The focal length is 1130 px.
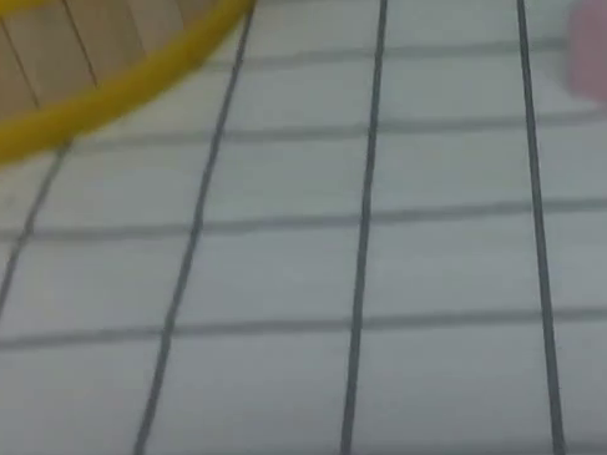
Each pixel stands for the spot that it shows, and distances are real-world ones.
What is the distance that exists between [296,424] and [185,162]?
0.108m

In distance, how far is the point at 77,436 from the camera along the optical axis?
27.7 centimetres

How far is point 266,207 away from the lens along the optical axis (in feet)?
1.041

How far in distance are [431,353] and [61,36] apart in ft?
0.503

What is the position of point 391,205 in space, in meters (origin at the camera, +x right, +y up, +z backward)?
(0.024, 0.006, -0.304)

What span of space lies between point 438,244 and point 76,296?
0.098m

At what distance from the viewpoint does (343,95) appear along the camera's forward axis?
34.6 centimetres

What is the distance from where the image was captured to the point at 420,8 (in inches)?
14.61

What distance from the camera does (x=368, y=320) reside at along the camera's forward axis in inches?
10.93

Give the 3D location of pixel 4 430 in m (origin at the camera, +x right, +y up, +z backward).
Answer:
(-0.071, -0.048, -0.283)

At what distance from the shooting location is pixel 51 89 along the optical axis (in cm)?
35.1

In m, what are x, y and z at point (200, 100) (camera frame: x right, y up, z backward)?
(-0.033, 0.041, -0.365)

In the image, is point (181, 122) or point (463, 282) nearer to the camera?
point (463, 282)

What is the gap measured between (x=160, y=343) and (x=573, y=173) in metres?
0.116

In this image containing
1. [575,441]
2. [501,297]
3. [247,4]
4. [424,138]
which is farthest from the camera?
[247,4]

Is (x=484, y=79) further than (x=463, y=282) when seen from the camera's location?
Yes

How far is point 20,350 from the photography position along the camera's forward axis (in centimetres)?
30.2

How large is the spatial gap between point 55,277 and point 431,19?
0.143m

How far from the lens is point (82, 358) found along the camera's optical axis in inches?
11.61

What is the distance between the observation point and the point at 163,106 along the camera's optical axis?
1.205ft

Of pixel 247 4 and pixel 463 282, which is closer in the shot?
pixel 463 282

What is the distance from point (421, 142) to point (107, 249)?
0.303 feet

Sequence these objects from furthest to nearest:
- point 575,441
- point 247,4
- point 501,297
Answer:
point 247,4, point 501,297, point 575,441
